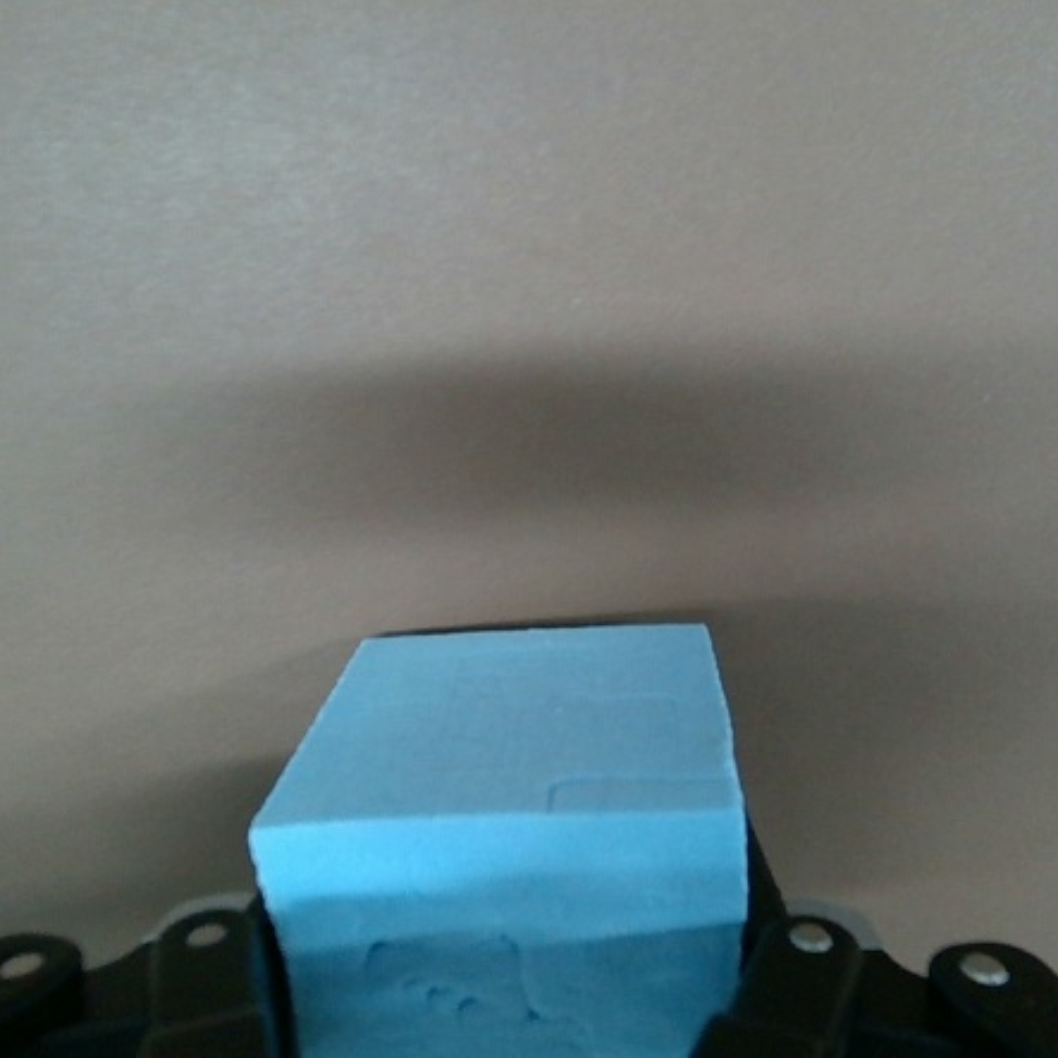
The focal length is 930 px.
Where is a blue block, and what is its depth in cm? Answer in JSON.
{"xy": [497, 841], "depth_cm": 11.3}
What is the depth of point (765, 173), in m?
0.157
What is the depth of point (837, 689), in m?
0.183
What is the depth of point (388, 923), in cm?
11.5
